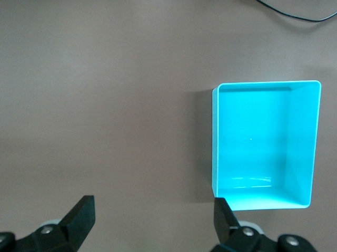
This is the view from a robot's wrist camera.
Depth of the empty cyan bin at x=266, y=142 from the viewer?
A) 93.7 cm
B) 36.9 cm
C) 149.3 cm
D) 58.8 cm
D
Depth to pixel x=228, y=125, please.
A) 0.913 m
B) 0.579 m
B
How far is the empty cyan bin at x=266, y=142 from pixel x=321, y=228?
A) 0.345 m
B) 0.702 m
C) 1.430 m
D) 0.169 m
A
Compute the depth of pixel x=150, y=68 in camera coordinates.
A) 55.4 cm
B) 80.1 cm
A
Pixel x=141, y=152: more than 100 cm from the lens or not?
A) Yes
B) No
B
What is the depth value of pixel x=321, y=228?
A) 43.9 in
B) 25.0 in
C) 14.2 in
B
